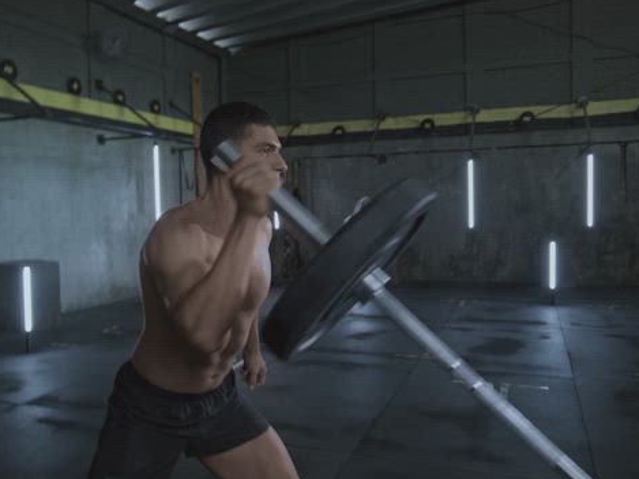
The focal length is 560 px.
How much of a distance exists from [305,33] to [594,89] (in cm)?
529

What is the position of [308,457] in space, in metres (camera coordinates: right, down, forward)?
(-0.06, 1.19, 3.05)

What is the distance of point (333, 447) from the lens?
320cm

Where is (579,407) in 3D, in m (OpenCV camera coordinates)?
(1.77, 1.14, 3.87)

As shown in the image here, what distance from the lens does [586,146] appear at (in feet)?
31.5

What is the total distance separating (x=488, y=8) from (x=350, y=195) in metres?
4.14

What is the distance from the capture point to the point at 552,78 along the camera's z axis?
9.79m

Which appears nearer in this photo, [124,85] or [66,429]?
[66,429]

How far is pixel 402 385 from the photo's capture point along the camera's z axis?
437 cm

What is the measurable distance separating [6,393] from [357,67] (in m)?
8.66

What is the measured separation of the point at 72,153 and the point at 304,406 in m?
5.67

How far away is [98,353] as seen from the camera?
538 cm

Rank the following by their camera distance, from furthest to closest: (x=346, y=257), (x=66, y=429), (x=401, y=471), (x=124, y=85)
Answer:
(x=124, y=85), (x=66, y=429), (x=401, y=471), (x=346, y=257)

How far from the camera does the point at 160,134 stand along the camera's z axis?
317 inches

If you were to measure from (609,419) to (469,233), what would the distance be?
686 cm

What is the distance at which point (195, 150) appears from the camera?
9089mm

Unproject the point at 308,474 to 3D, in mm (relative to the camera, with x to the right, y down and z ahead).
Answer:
(-57, 1199, 2853)

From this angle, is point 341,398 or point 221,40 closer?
point 341,398

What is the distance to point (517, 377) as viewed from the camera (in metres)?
4.55

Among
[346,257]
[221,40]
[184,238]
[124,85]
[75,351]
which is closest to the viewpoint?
[346,257]

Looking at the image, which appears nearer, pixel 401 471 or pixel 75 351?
pixel 401 471

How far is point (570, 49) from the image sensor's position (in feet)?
31.8

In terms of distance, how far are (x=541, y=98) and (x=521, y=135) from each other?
70 centimetres
